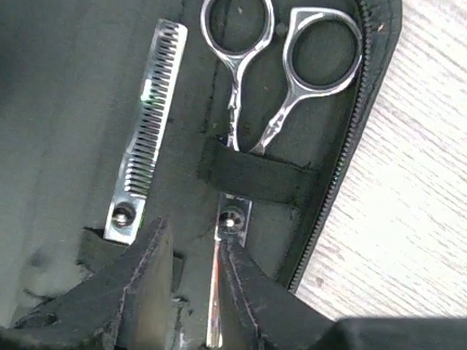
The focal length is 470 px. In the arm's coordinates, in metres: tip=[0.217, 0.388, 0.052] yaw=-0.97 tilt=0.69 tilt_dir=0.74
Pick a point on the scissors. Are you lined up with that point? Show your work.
Scissors: at (233, 214)
Where the gripper would land if lowered vertically: (196, 224)
Gap right in the image ≈ 0.014 m
Gap up in the image ≈ 0.005 m
Image right, in the arm's axes = (cos(yaw), sin(yaw)) = (cos(-0.97), sin(-0.97)) = (0.565, -0.825)
Image up, in the arm's axes = (-sin(yaw), cos(yaw)) = (0.825, 0.565)
Move = gap right * image right + gap up * image up = 0.014 * (0.565, -0.825) + 0.005 * (0.825, 0.565) = (0.012, -0.009) m
New position = tip + move = (0.217, 0.388) + (0.012, -0.009) = (0.229, 0.379) m
Length of the move = sqrt(0.012^2 + (-0.009)^2) = 0.015 m
Lined up (within 0.02 m)? 0.015 < 0.02, so yes
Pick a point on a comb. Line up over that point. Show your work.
Comb: at (169, 38)
Where the gripper would land if lowered vertically: (196, 224)
Gap right in the image ≈ -0.010 m
Gap up in the image ≈ 0.067 m
Image right, in the arm's axes = (cos(yaw), sin(yaw)) = (cos(-0.97), sin(-0.97)) = (0.565, -0.825)
Image up, in the arm's axes = (-sin(yaw), cos(yaw)) = (0.825, 0.565)
Move = gap right * image right + gap up * image up = -0.010 * (0.565, -0.825) + 0.067 * (0.825, 0.565) = (0.050, 0.046) m
New position = tip + move = (0.217, 0.388) + (0.050, 0.046) = (0.267, 0.434) m
Length of the move = sqrt(0.050^2 + 0.046^2) = 0.068 m
Lined up before moving (within 0.02 m)? 0.068 >= 0.02, so no
